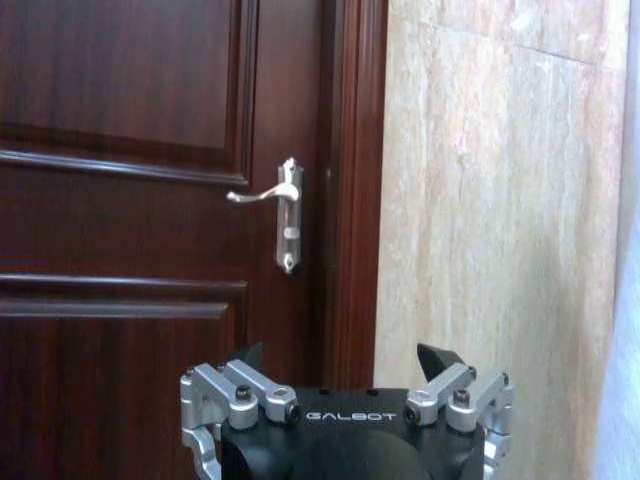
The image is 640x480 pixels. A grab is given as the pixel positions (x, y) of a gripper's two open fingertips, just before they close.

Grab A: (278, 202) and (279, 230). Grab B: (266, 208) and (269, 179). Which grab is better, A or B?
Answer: B

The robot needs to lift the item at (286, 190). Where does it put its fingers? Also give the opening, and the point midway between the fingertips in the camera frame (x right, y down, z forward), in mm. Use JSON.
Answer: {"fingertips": [[262, 184], [264, 209]], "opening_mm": 30, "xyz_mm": [-106, -63, 529]}

